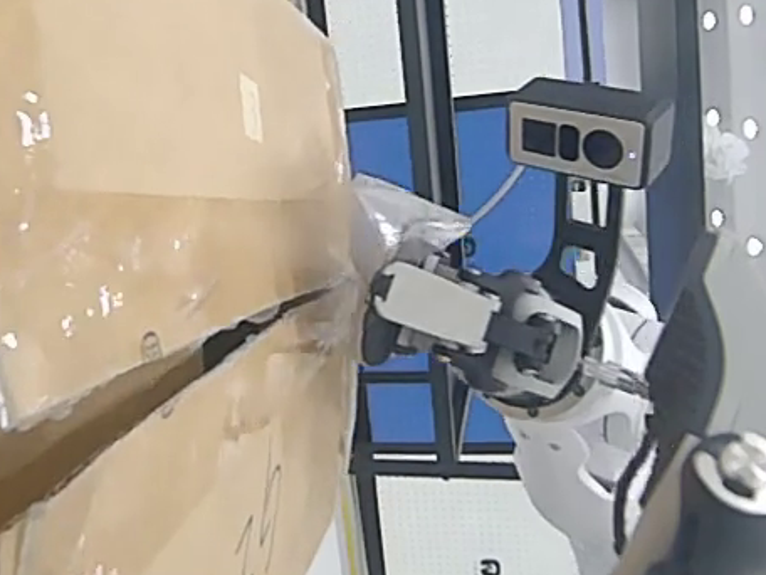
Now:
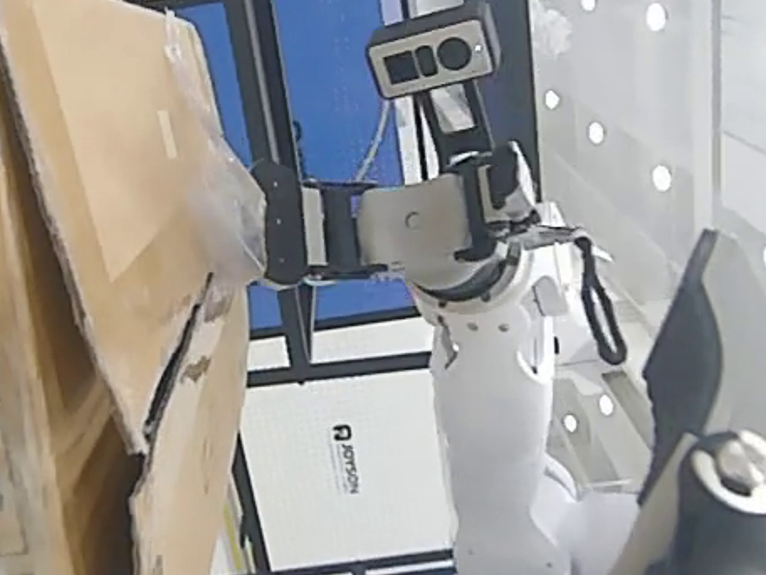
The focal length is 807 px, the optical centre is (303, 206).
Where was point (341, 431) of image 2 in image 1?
[489, 566]
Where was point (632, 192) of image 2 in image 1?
out of view
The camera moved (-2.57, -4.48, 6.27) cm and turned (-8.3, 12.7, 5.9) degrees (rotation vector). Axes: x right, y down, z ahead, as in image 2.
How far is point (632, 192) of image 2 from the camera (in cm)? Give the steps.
In image 1: out of view, so can't triangulate
Estimated depth ≈ 598.2 cm
